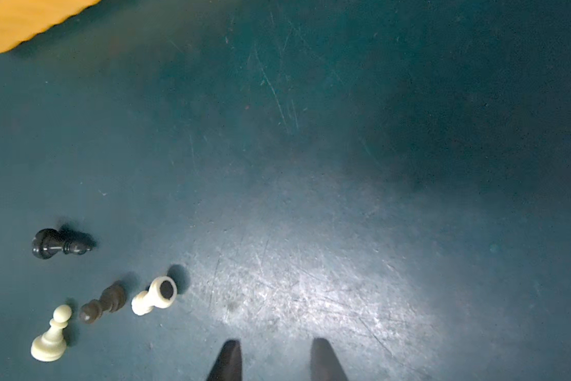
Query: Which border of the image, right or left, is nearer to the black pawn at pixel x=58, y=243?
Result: left
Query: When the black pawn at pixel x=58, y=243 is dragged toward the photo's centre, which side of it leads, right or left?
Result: right
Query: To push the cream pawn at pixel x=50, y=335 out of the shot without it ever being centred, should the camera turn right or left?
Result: right
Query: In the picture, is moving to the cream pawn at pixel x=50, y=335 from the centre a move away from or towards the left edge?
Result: towards
